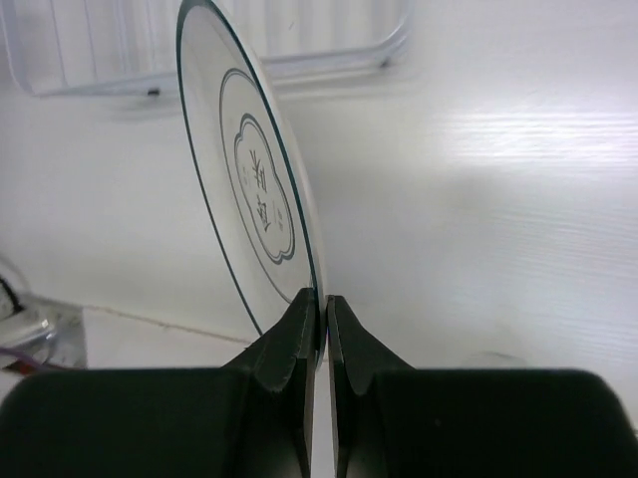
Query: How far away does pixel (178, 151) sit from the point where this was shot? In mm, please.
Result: About 405 mm.
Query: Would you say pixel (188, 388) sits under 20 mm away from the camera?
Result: No.
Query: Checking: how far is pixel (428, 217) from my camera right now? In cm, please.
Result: About 33.4 cm.
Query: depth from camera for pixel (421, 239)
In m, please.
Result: About 0.339 m.
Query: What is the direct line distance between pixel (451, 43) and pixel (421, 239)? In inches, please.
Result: About 6.2 in.
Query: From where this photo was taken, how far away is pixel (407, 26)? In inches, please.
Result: About 12.3 in.
